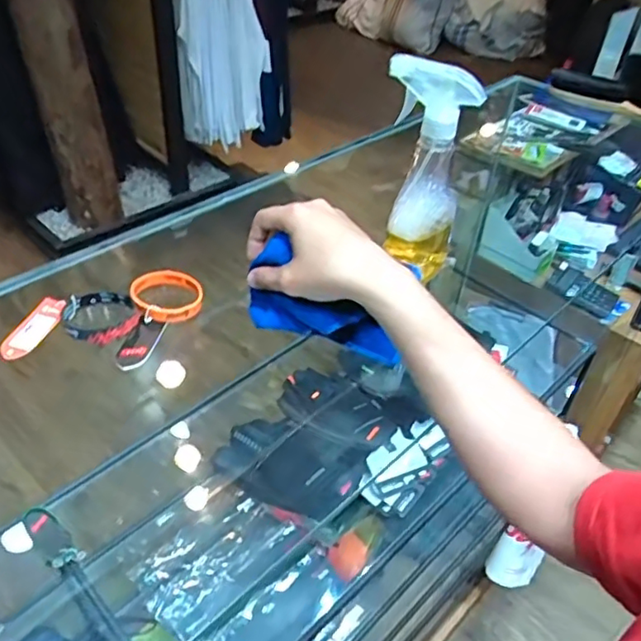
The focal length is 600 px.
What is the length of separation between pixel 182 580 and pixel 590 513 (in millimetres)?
765

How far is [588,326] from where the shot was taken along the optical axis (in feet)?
4.008

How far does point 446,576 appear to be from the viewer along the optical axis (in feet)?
4.408

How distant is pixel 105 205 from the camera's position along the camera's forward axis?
8.202 ft

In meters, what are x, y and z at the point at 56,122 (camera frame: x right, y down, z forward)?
(-0.967, -0.725, 2.203)

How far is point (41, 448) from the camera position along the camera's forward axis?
5.823ft

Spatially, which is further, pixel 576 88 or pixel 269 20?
pixel 269 20

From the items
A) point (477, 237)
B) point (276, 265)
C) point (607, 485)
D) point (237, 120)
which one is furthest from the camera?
point (237, 120)

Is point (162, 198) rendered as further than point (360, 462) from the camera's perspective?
Yes

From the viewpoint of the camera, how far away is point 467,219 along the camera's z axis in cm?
118.7

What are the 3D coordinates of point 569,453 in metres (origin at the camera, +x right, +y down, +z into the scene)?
(0.190, 0.102, 0.458)

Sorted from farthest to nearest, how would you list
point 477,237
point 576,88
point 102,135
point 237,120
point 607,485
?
point 237,120, point 102,135, point 477,237, point 576,88, point 607,485

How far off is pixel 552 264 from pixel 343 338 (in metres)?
0.876

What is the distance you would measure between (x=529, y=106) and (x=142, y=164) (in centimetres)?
197.4

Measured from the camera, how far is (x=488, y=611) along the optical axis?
1513 mm

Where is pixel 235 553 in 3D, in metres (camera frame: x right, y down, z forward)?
(-0.148, 0.402, 1.040)

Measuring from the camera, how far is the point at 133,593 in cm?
97.0

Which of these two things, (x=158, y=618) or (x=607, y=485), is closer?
(x=607, y=485)

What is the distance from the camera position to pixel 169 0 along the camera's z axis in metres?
2.127

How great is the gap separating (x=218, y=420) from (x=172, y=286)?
136.4 centimetres

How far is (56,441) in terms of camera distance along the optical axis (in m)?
1.816

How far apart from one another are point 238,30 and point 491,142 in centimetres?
138.8

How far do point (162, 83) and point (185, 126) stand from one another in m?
0.211
